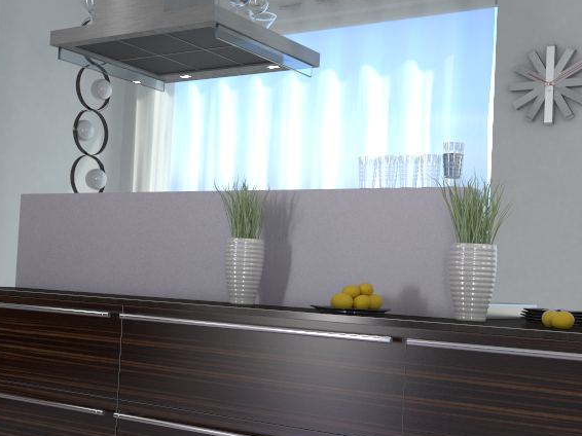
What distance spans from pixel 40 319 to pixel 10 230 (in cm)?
359

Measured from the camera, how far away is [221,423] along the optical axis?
3013 mm

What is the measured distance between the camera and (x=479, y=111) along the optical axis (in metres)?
6.25

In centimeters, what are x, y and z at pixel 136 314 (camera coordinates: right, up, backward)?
(-56, -35, -324)

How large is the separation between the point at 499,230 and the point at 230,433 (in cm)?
352

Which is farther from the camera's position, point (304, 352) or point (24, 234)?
point (24, 234)

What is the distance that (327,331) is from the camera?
2794 mm

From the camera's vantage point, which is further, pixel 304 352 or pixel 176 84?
pixel 176 84

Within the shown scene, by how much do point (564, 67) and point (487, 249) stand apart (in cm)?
328

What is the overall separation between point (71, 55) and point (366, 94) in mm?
2829

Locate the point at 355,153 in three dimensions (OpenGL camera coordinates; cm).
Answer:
(46, 47, -671)

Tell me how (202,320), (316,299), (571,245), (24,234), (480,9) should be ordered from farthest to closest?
(480,9)
(571,245)
(24,234)
(316,299)
(202,320)

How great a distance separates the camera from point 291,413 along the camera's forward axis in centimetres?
288

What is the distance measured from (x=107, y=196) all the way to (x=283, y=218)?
0.92 metres

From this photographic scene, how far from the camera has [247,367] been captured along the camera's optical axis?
2.98 metres

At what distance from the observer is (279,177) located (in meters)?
7.05

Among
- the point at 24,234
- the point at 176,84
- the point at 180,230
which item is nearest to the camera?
the point at 180,230

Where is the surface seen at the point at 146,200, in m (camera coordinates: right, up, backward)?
(-0.62, 0.08, -3.87)

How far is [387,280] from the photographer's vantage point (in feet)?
10.7

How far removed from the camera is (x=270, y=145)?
7046 mm

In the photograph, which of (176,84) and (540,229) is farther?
(176,84)

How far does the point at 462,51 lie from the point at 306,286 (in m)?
3.42

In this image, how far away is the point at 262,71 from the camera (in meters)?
4.75
